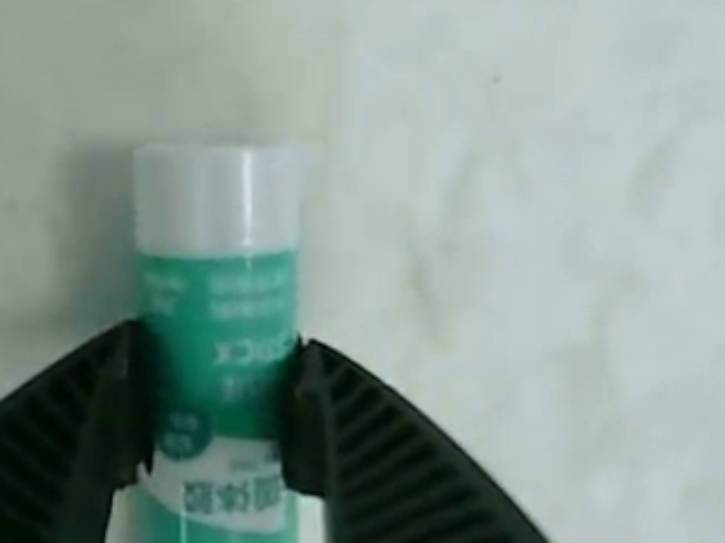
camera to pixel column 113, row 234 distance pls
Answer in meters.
Roughly 0.156 m.
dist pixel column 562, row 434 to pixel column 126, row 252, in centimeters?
They're about 8.2 cm apart.
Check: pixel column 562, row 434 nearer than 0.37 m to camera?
Yep.
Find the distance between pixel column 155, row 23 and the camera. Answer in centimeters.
I'd estimate 15.0 cm.
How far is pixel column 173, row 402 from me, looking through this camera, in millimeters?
About 135 mm.
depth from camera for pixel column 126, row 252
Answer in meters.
Roughly 0.157 m.
